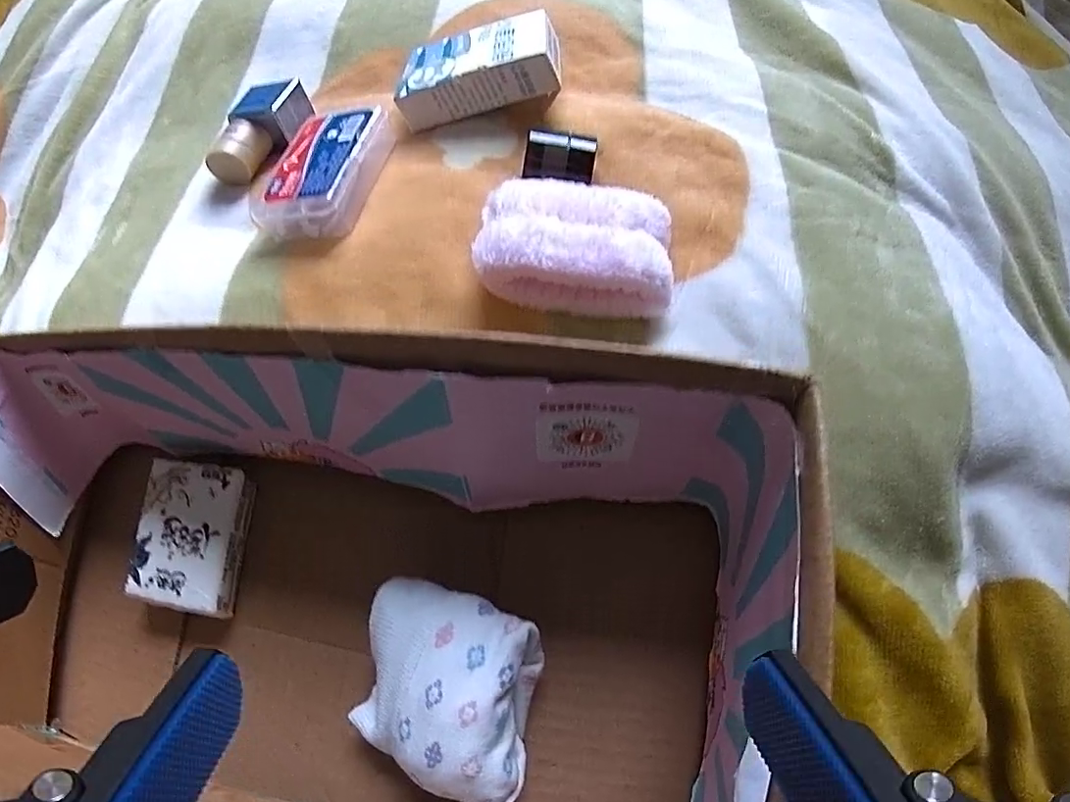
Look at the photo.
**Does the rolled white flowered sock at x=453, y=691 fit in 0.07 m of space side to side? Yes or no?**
Yes.

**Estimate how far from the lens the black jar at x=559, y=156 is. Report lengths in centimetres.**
23.2

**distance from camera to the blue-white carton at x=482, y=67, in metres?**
0.243

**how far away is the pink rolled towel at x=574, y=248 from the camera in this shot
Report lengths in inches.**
8.4

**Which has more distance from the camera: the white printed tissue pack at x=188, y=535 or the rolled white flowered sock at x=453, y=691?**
white printed tissue pack

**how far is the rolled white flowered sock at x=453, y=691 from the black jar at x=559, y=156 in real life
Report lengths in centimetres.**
21.5

